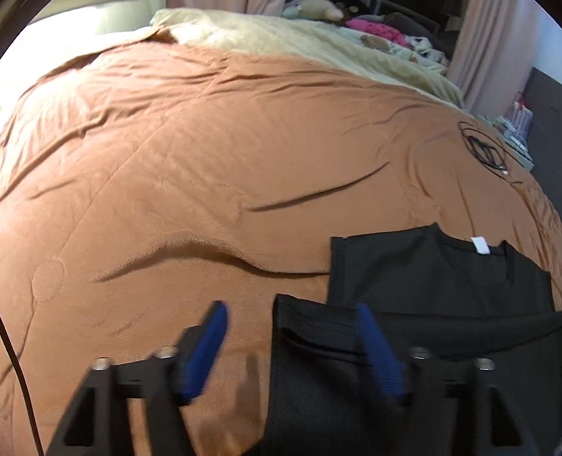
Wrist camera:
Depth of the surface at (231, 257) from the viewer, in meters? 0.203 metres
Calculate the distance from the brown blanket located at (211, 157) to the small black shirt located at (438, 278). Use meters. 0.305 metres
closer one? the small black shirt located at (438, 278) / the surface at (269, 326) the surface at (269, 326)
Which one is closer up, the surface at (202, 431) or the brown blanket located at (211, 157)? the surface at (202, 431)
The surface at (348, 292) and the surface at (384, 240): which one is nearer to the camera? the surface at (348, 292)
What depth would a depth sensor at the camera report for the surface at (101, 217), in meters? 0.211 metres
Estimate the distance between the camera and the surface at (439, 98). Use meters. 0.794 metres
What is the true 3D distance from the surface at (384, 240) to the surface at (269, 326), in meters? 0.141 metres
